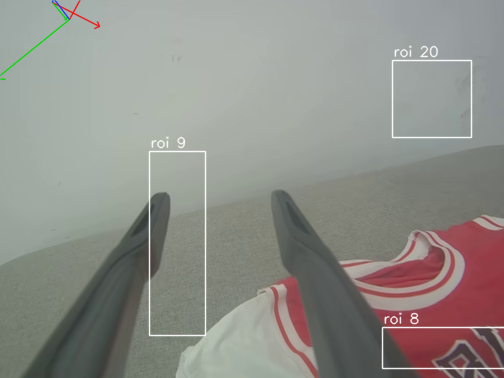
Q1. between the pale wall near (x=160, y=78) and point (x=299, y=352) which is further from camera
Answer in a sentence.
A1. Between point (x=299, y=352) and the pale wall near (x=160, y=78), the one that lies farther from the camera is the pale wall near (x=160, y=78).

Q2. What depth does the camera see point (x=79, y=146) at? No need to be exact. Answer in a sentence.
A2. The camera sees point (x=79, y=146) at a depth of 502mm.

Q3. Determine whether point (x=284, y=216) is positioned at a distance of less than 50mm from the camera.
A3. no

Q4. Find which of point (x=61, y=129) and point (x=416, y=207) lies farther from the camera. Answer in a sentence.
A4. Between point (x=61, y=129) and point (x=416, y=207), the more distant from the lens is point (x=61, y=129).

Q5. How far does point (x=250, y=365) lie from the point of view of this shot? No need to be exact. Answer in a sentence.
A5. The z-distance from the camera to point (x=250, y=365) is 207mm.

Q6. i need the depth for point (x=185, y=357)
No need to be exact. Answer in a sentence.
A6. The distance from the camera to point (x=185, y=357) is 209mm.

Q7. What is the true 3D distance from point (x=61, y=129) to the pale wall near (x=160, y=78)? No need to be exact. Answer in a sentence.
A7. The direct distance between point (x=61, y=129) and the pale wall near (x=160, y=78) works out to 226mm.

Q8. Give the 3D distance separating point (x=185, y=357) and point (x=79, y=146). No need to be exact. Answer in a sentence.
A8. The estimated distance from point (x=79, y=146) to point (x=185, y=357) is 480mm.

